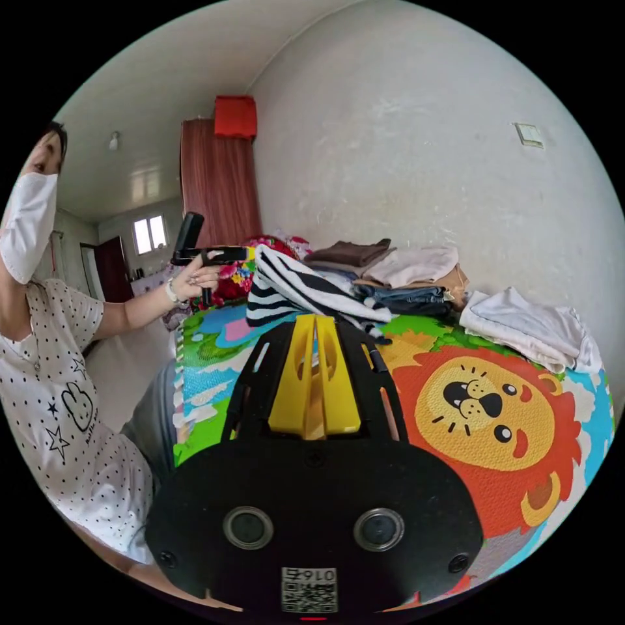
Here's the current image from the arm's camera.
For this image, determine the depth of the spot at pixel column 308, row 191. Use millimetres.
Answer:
The depth is 1261 millimetres.
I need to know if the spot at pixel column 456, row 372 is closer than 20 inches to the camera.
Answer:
Yes
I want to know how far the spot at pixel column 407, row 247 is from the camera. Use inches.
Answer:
That's 35.5 inches.
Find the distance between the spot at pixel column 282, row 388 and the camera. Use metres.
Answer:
Approximately 0.072 metres.
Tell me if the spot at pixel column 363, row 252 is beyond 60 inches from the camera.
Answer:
No
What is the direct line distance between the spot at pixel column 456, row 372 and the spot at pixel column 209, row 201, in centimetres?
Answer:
About 223.4 centimetres.
